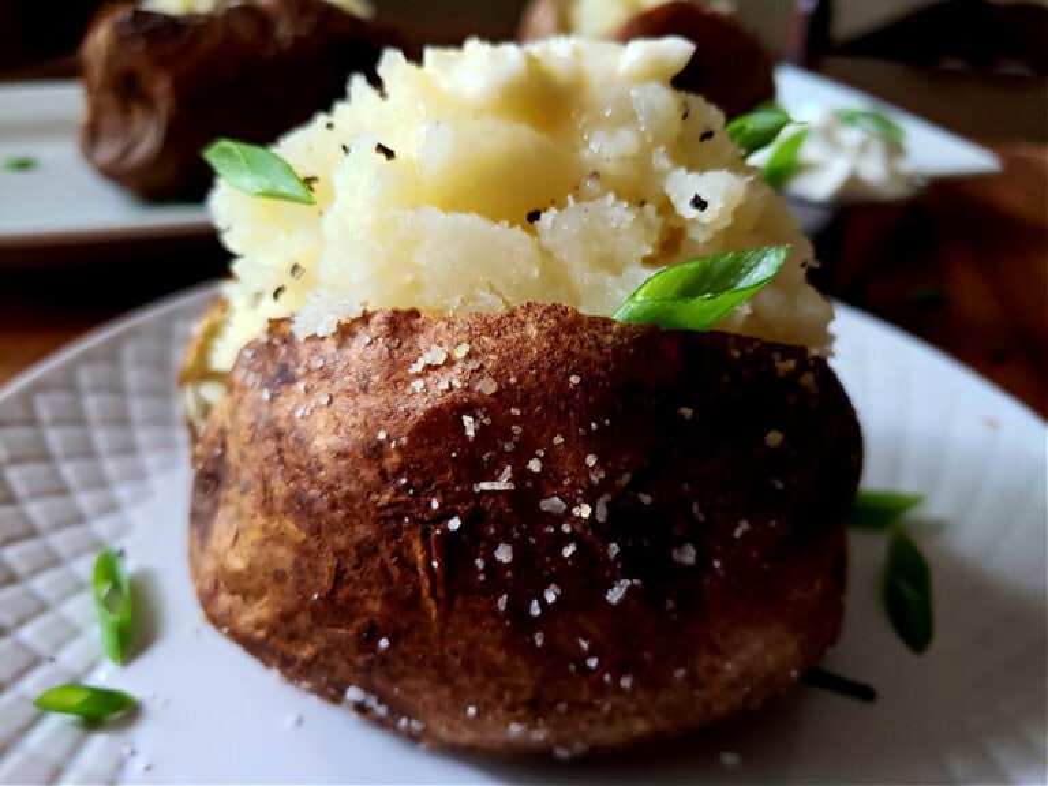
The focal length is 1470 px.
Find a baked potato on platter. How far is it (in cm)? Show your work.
Position in the image: (520, 415)
Endpoints: (427, 55), (607, 748)
Apparent span = sqrt((607 - 427)**2 + (748 - 55)**2) = 716 px
True span ~ 8.9 cm
Depth = focal length * true span / apparent span = 1470 * 8.9 / 716 = 18.3 cm
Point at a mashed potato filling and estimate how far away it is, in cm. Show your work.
Position in the image: (506, 197)
Endpoints: (217, 213), (758, 175)
Apparent span = sqrt((758 - 217)**2 + (213 - 175)**2) = 542 px
True span ~ 6.9 cm
Depth = focal length * true span / apparent span = 1470 * 6.9 / 542 = 18.7 cm
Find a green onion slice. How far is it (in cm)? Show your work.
Position in the image: (702, 288)
Endpoints: (614, 318), (785, 258)
Apparent span = sqrt((785 - 614)**2 + (318 - 258)**2) = 181 px
True span ~ 2.1 cm
Depth = focal length * true span / apparent span = 1470 * 2.1 / 181 = 17.1 cm
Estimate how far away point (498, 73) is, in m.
0.19
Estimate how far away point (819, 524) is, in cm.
18.7
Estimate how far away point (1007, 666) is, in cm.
20.7
